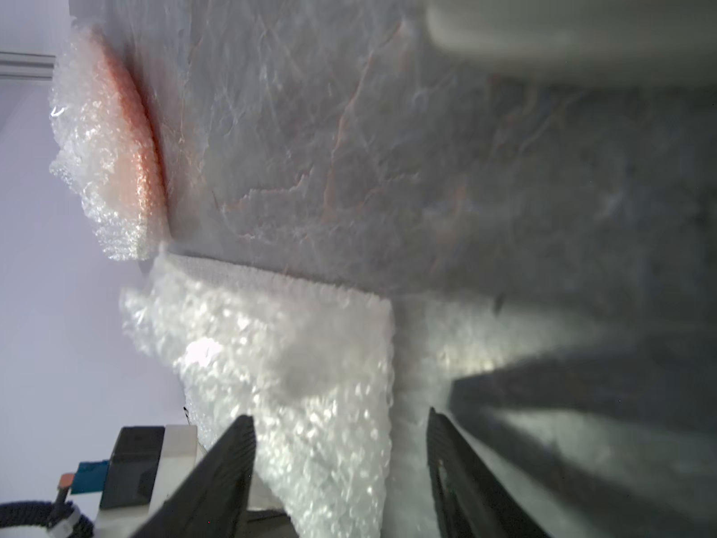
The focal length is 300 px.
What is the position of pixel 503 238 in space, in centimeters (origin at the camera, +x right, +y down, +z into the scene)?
(3.4, -0.7, 7.4)

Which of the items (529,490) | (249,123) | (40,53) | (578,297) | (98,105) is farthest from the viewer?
(40,53)

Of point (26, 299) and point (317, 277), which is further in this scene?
point (26, 299)

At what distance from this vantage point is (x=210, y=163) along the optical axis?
0.18 m

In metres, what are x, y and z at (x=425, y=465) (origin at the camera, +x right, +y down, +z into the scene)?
(0.025, 0.069, 0.118)

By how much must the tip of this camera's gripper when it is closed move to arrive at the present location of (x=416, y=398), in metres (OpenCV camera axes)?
(0.028, -0.006, 0.015)

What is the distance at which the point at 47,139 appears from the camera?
51.2cm

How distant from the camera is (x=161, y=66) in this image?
19.4 cm

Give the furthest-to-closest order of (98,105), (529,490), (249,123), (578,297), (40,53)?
(40,53)
(98,105)
(249,123)
(529,490)
(578,297)

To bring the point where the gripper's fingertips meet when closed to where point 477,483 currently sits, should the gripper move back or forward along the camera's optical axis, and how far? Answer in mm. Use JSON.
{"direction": "back", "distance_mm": 25}

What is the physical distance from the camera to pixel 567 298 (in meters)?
0.07

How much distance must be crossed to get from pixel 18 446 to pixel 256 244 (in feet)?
2.35

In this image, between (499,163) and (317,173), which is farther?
(317,173)

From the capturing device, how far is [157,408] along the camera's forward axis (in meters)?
0.64

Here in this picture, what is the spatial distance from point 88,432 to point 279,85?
0.77 meters

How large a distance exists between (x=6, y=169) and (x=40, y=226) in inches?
3.95

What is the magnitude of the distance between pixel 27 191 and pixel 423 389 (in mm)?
758

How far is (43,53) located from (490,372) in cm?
81.7

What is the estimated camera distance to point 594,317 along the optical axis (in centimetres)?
6.7

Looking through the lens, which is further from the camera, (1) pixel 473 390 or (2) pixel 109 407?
(2) pixel 109 407

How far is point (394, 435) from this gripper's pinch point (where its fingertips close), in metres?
0.04

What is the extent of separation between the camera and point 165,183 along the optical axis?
26.6 centimetres

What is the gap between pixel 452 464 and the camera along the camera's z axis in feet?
0.26

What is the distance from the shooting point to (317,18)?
93mm

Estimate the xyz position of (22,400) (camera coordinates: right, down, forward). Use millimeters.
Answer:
(-610, 223, 497)

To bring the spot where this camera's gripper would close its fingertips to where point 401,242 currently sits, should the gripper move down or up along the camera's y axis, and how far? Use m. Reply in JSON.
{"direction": "up", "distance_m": 0.057}

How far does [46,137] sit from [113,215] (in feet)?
1.61
